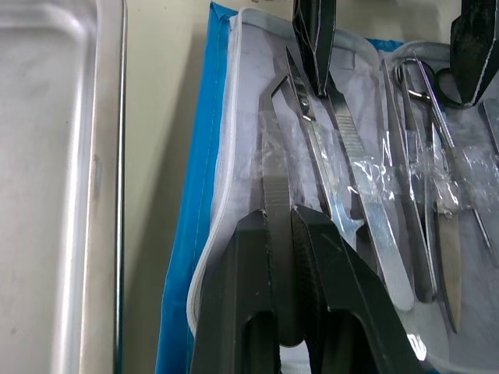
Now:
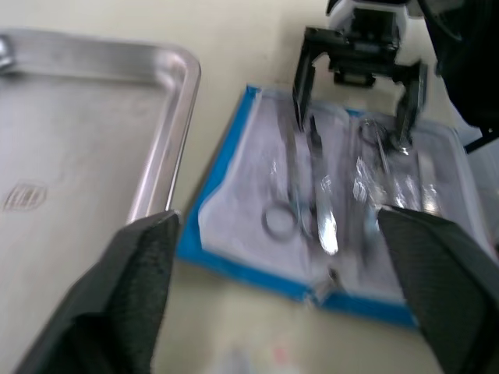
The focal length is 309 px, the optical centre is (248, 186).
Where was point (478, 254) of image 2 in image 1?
on the gripper
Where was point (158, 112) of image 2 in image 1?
[71, 81]
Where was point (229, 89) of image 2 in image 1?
[181, 22]
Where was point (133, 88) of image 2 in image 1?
[17, 38]
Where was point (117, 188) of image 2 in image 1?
[28, 236]
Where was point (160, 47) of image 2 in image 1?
out of view
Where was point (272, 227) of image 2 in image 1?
hidden
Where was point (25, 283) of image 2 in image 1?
out of view
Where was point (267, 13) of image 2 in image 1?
out of view
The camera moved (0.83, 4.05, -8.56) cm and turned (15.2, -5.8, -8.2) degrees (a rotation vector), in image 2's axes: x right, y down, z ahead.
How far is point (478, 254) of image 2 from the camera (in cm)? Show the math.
In image 1: it moves with the camera, so can't triangulate
Depth ≈ 6.4 cm
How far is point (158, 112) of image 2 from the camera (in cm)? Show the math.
In image 1: (71, 81)
Lens distortion: small
Without the rotation = (71, 81) rotated by (-15.2, 5.8, 8.2) degrees = (128, 150)
Parallax in y = 150 − 112 = 38 px
Pixels from centre = 150 − 186 = -36 px
Depth = (focal length × move down − pixels from centre × move ahead) ÷ parallax = (309 × 4.05 − (-36) × (-8.56)) ÷ 38 = (1251.45 − 308.16) ÷ 38 = 943.29 ÷ 38 = 24.8 cm
